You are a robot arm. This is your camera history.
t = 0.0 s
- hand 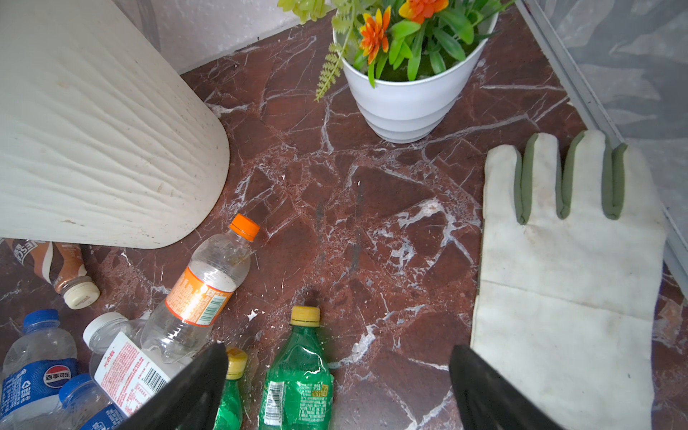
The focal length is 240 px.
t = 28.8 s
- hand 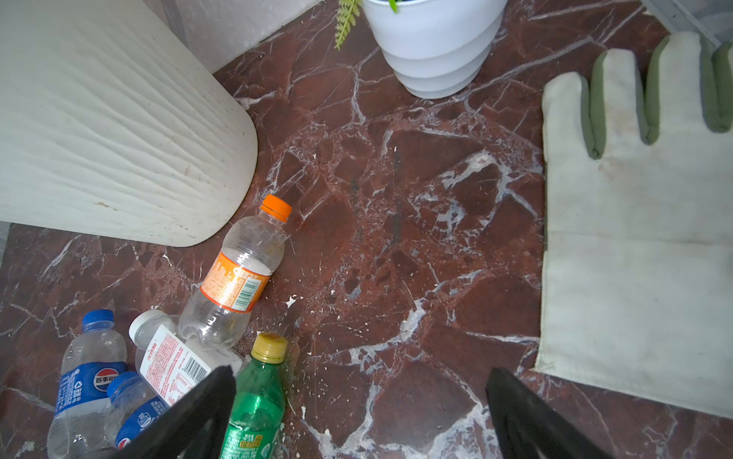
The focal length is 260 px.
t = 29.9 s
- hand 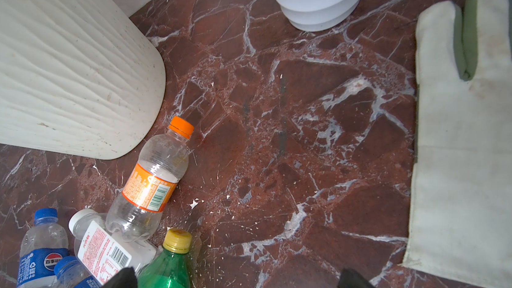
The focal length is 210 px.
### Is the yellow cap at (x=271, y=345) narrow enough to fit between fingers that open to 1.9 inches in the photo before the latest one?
yes

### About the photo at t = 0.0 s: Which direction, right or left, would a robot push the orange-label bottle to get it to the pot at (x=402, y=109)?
right

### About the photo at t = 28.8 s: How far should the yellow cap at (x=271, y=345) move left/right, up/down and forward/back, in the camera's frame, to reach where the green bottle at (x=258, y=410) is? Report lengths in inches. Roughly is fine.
0 inches left, 2 inches down, 1 inch back

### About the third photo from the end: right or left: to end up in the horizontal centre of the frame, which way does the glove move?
left

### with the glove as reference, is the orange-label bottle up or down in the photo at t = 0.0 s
down

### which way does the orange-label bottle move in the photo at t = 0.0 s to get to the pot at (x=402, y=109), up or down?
up

